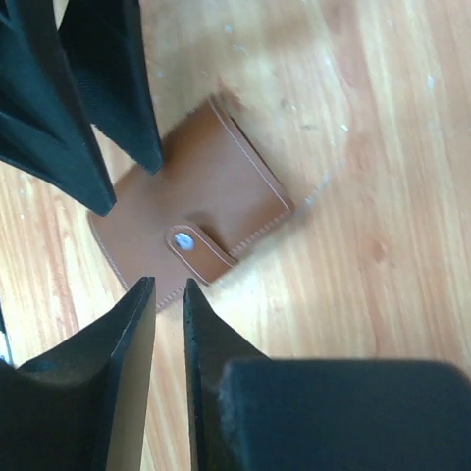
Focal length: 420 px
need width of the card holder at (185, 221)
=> 64 millimetres
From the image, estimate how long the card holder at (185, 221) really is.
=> 104 millimetres
